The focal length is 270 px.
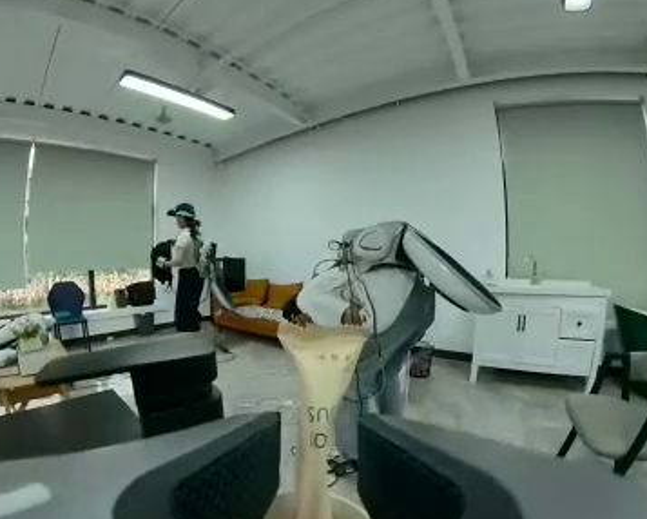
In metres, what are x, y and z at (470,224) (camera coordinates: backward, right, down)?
(-2.376, 1.359, -0.341)

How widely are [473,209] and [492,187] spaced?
259 mm

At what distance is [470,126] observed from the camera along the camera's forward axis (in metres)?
2.320

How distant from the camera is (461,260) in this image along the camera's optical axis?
2.431 m

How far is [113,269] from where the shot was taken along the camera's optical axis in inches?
127.32

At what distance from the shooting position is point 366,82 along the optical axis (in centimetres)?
259.6

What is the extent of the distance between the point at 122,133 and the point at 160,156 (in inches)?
25.13

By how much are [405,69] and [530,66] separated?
1.146 meters

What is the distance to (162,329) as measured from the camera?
3495mm

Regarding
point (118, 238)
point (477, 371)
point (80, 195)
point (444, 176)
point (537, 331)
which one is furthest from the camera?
point (118, 238)

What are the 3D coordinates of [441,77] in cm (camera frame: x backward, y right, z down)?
(-227.4, 111.9, -175.2)

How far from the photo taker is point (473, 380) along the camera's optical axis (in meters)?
1.876

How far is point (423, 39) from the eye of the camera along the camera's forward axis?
1907 millimetres

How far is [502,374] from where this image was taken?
191.1 cm

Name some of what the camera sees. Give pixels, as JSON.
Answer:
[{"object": "cream toothbrush", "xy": [309, 441]}]

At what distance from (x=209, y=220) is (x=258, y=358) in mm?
2643

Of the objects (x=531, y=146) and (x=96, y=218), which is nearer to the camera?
(x=531, y=146)

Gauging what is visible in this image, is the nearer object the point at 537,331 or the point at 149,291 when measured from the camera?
the point at 537,331
